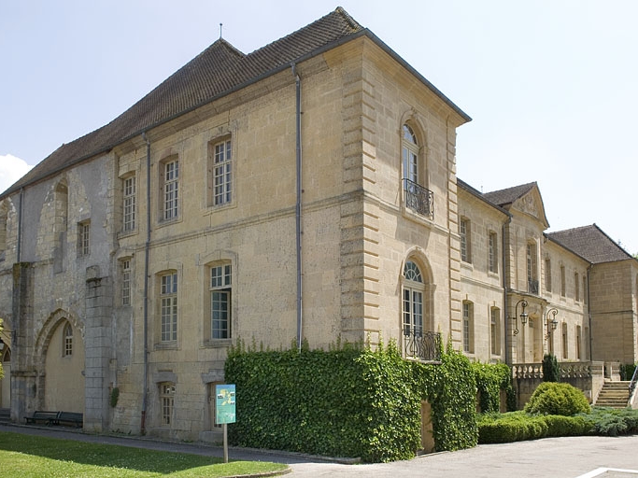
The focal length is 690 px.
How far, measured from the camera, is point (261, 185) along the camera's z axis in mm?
16811

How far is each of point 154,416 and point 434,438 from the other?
7.63 meters

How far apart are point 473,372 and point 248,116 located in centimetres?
868

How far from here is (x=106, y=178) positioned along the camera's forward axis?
21.6 metres

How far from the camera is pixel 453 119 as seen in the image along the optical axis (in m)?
19.2

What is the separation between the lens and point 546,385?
23.6 meters

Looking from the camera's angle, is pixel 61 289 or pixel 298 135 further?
pixel 61 289

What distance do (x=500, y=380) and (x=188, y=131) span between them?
47.2 feet

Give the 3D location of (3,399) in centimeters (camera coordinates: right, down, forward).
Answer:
(-1221, 619, 2672)

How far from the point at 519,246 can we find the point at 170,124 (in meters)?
17.0

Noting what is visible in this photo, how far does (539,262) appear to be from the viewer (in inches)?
1233

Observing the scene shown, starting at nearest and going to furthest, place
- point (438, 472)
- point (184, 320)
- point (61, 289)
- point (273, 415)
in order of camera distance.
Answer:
point (438, 472)
point (273, 415)
point (184, 320)
point (61, 289)

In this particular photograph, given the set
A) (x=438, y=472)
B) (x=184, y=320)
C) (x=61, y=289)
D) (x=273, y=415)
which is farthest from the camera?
(x=61, y=289)

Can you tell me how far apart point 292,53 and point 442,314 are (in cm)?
748

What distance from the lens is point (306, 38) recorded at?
1750 centimetres

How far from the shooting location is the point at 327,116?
51.4 ft

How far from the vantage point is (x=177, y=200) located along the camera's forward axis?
1935 cm

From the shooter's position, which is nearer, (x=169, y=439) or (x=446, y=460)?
(x=446, y=460)

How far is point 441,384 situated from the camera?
1632 cm

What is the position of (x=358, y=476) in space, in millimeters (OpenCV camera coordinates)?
(676, 4099, 11923)

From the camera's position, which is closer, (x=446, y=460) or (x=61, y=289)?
(x=446, y=460)

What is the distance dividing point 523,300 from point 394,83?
1526cm

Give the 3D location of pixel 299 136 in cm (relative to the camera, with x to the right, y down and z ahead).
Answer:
(-45, -237, 1601)
